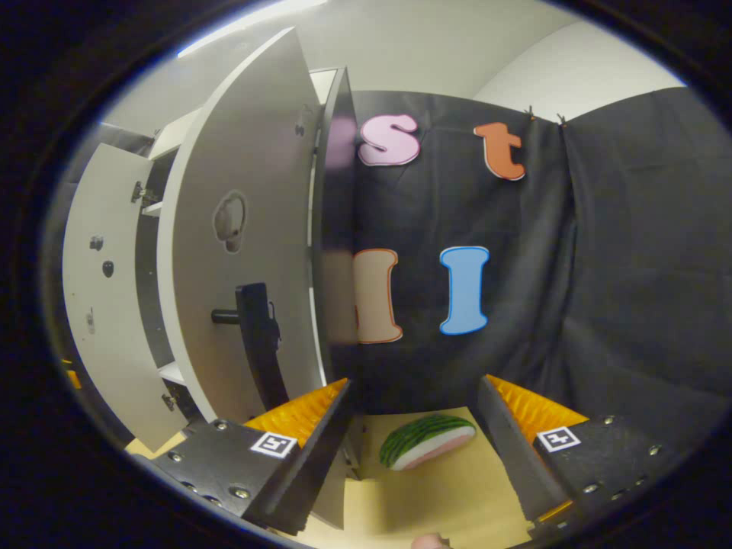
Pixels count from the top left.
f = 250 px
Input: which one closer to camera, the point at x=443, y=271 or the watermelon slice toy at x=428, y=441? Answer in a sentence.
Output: Pretty sure it's the watermelon slice toy at x=428, y=441.
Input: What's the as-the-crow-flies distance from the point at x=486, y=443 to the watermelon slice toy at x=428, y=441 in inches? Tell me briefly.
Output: Just about 8.2 inches.
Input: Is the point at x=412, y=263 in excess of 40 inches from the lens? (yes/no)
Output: no
